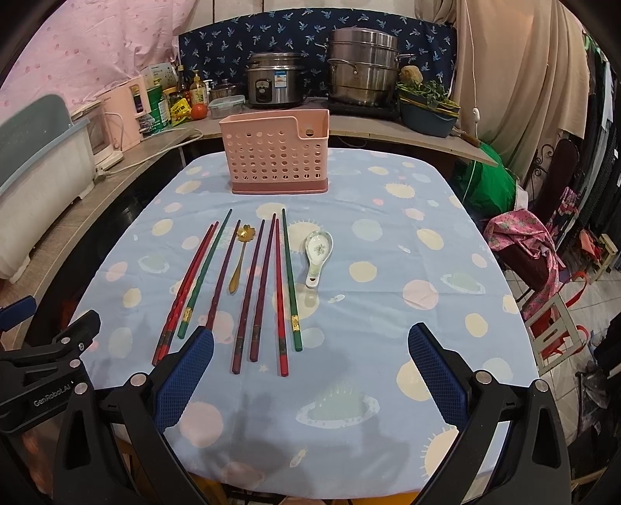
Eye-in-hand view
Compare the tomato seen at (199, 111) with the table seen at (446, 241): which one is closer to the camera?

The table is closest.

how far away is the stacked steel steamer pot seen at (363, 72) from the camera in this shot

Approximately 64.0 cm.

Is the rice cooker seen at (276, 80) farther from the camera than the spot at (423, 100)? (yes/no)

Yes.

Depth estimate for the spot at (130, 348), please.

Approximately 21.8 cm.

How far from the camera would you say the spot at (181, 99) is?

The depth is 79.7 cm.

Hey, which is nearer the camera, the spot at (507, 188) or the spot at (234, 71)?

That would be the spot at (507, 188).

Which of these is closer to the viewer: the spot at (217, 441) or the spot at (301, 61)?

Closer: the spot at (217, 441)

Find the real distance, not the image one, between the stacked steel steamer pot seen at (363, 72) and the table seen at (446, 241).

That's roughly 69.7 cm.

